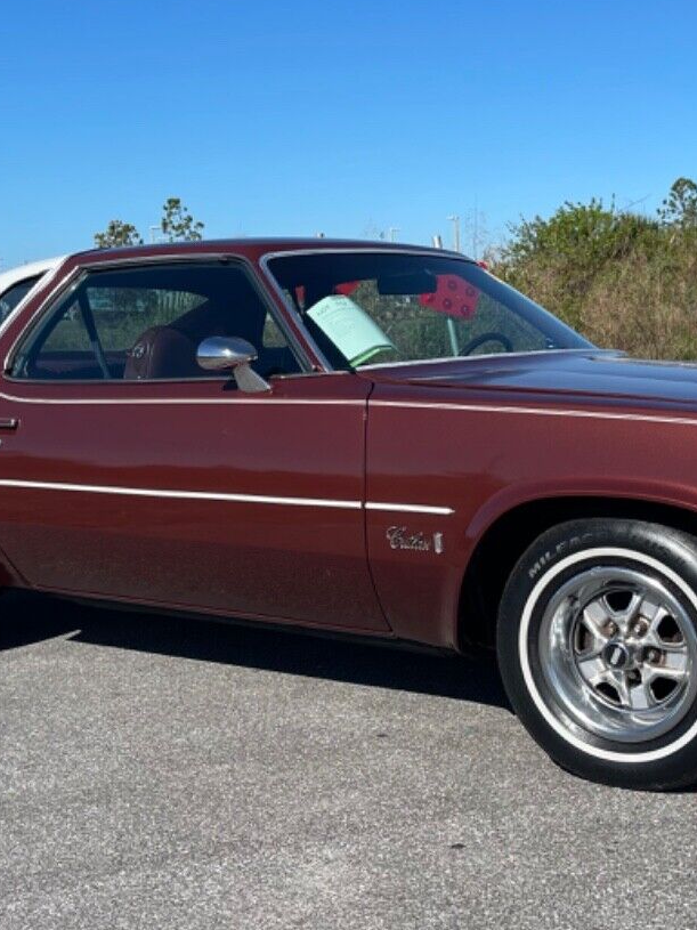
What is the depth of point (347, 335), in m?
4.398
